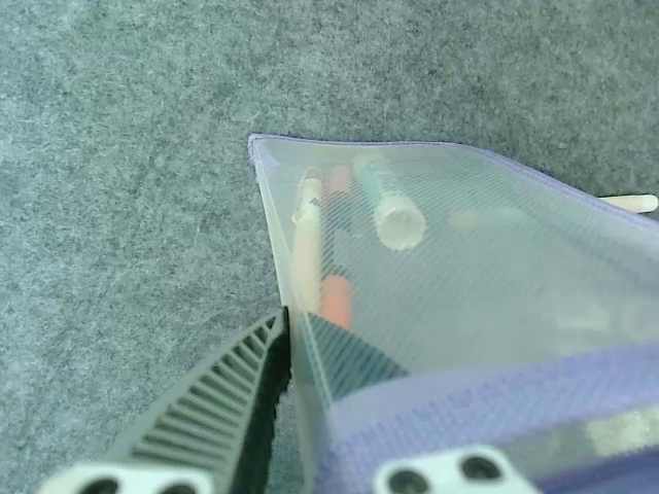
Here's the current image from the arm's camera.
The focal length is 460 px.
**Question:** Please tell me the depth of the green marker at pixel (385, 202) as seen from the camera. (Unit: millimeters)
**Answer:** 219 mm

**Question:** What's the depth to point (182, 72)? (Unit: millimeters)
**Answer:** 243 mm

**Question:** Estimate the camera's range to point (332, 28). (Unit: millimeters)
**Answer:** 256 mm

